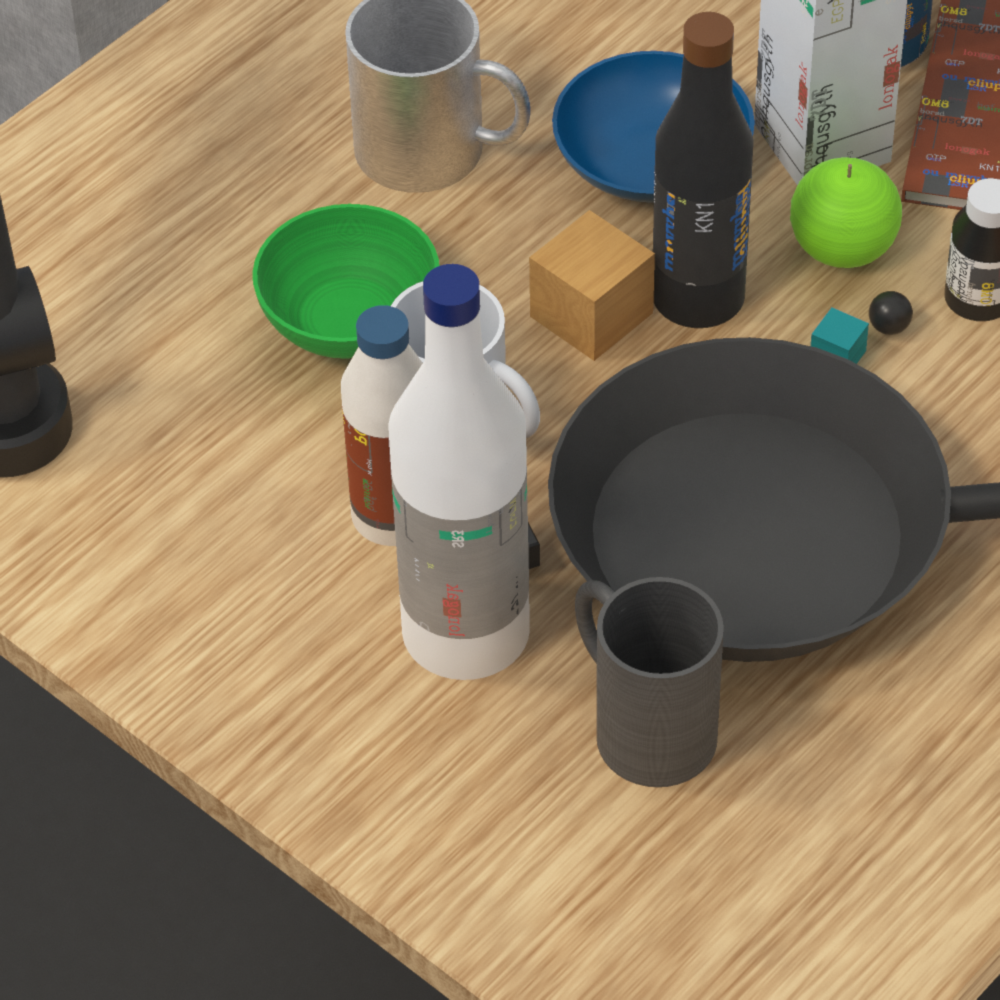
How much distance lies between the pan at 758,489 and the bottle at 702,185, point to point?
=> 0.19 metres
Estimate the distance between the camera and the ball at 890,312.
=> 2.17 metres
how far the spot at 643,34 from the ball at 890,312
=> 0.32 metres
So how far away from us is the bowl at 337,272 in this picture?
=> 2.22 metres
